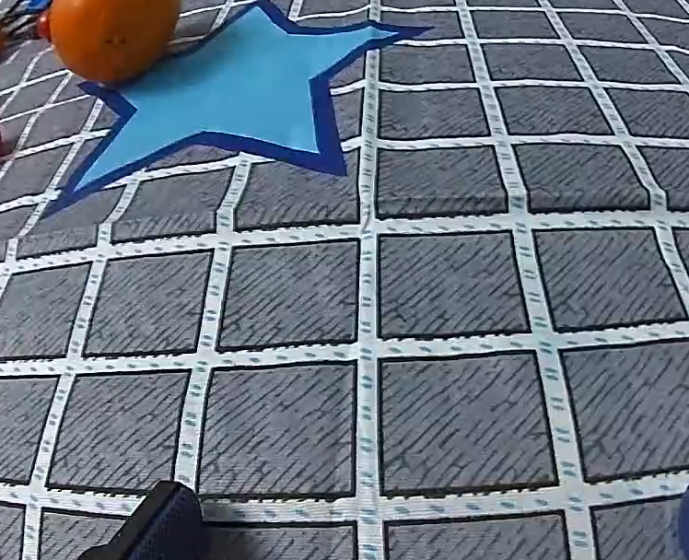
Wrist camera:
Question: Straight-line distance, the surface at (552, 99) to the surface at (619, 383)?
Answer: Around 11.6 cm.

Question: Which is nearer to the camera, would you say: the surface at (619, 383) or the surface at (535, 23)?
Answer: The surface at (619, 383).

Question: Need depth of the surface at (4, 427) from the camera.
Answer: Around 13.5 cm.

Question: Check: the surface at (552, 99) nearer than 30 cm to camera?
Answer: Yes.

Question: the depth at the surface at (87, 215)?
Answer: Around 18.5 cm.

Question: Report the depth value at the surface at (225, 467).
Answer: Around 11.9 cm.

